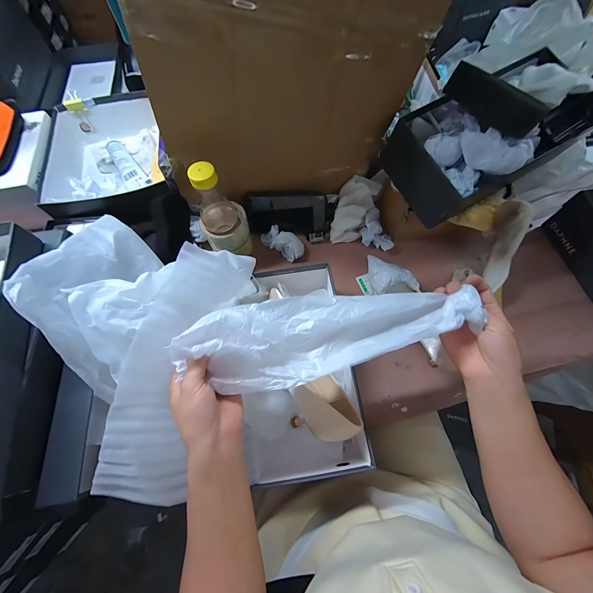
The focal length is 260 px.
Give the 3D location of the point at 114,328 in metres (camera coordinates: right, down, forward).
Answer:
(-0.205, 0.035, 0.295)

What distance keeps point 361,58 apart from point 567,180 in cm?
43.5

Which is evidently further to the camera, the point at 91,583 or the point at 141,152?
the point at 91,583

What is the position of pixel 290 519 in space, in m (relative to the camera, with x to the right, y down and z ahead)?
(-0.010, 0.360, 0.423)

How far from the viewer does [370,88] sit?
1.242 feet

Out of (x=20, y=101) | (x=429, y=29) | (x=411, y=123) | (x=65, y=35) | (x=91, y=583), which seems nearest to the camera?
(x=429, y=29)

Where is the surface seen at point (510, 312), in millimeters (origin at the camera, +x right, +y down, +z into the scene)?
(404, 30, 495)

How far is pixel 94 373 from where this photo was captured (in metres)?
0.294

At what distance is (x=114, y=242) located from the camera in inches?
14.38

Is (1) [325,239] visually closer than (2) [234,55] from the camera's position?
No

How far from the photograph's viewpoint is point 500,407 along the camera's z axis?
27.9 cm

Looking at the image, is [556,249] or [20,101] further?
[20,101]

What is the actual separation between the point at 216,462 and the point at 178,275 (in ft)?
0.616

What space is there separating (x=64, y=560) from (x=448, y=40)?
1942mm

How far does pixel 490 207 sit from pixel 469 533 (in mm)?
498

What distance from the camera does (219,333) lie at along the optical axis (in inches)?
10.24

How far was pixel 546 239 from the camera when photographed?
0.558 m

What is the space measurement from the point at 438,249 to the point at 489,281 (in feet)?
0.380

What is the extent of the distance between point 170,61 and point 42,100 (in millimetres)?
723

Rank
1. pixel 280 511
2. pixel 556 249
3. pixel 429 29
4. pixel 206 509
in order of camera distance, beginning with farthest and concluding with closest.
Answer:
pixel 556 249 → pixel 280 511 → pixel 429 29 → pixel 206 509

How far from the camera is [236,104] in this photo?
0.377 metres

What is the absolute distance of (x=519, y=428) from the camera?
0.279 meters

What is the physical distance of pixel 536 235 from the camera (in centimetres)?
56.7
